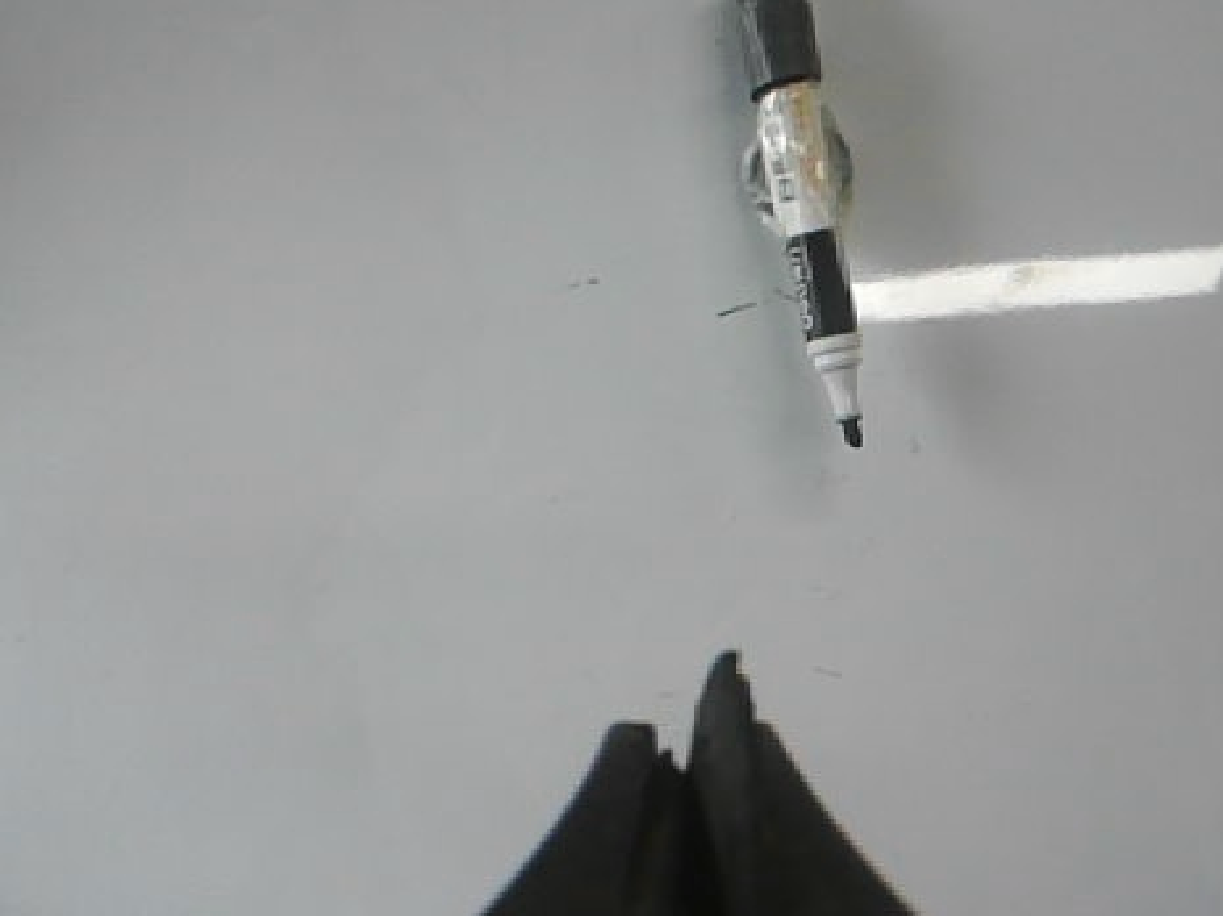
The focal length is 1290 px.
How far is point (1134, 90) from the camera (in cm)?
36.0
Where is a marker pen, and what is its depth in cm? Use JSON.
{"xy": [779, 38], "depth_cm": 33.8}
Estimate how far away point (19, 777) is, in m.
0.382
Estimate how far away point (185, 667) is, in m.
0.378
